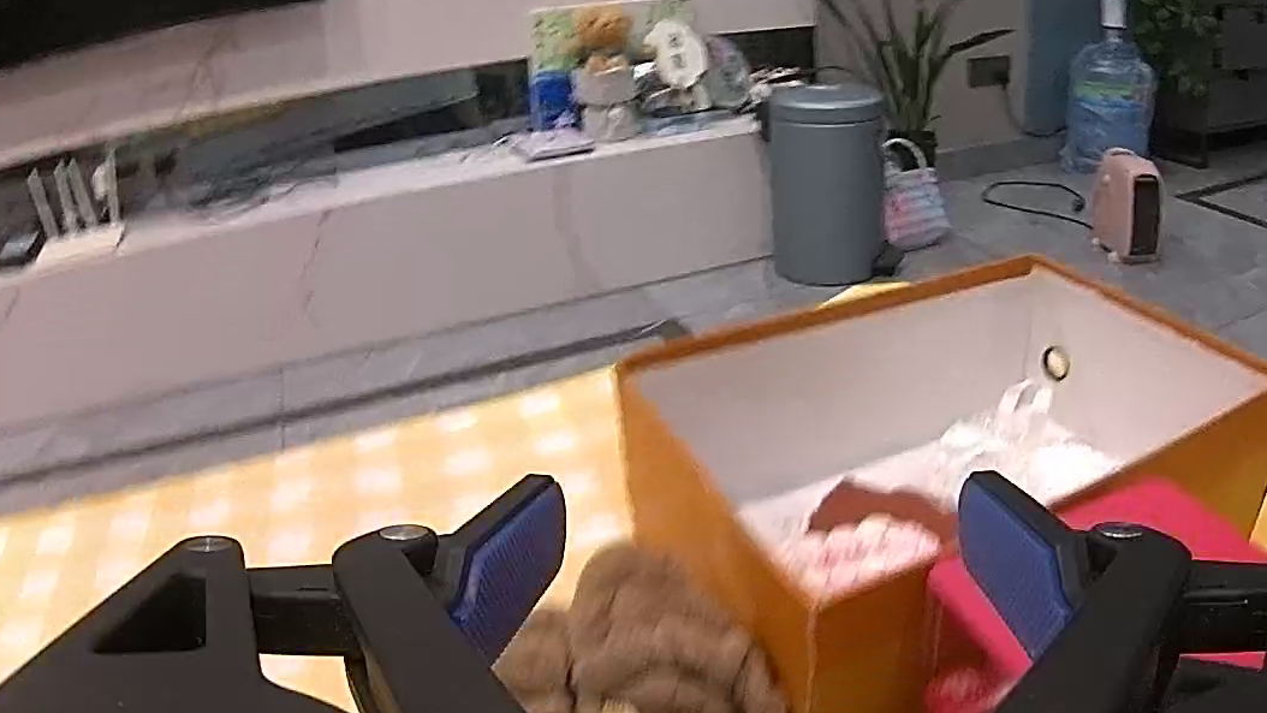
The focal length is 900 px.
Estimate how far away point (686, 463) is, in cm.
36.6
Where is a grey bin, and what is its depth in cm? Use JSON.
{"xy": [827, 171], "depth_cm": 176.7}
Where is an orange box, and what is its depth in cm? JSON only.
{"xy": [760, 409], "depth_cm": 49.1}
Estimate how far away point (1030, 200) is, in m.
2.353
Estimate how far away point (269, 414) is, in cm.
140.3
